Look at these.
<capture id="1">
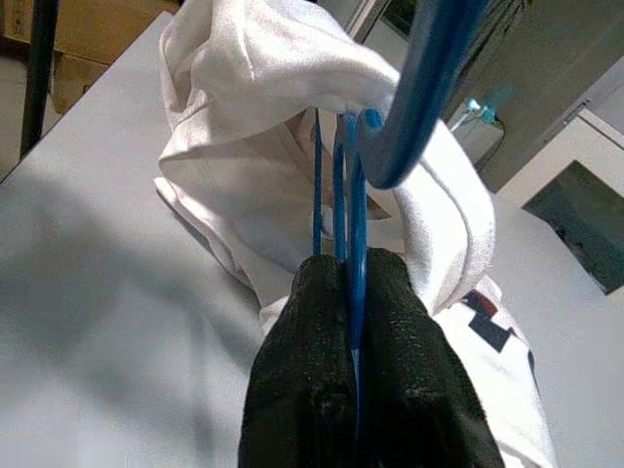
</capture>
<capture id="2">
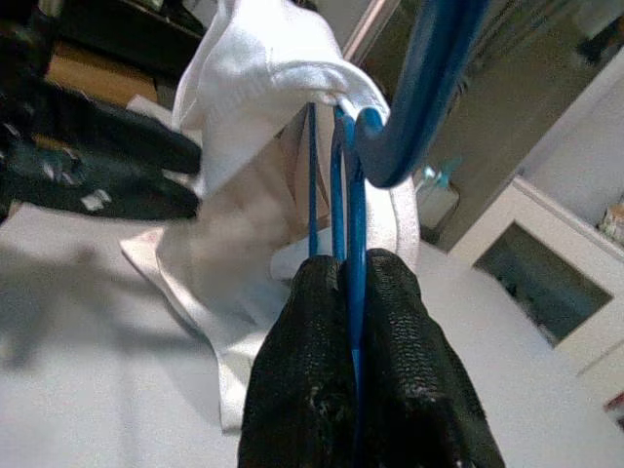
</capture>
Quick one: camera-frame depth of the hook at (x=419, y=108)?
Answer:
0.052 meters
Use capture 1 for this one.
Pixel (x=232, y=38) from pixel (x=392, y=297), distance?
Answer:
0.101 meters
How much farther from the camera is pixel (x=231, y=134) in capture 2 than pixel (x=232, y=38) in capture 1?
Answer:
0.044 meters
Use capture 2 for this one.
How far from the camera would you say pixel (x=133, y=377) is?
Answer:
0.207 meters
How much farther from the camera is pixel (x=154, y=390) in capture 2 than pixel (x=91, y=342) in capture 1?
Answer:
0.042 meters
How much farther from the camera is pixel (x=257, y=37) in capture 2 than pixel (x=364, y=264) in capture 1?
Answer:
0.078 meters
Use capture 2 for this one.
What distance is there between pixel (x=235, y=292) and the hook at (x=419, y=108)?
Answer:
0.232 meters
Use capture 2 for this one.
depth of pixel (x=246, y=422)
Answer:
0.062 meters
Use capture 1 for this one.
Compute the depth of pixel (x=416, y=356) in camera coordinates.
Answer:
0.061 meters
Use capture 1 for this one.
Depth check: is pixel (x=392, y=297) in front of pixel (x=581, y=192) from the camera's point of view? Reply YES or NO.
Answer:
YES
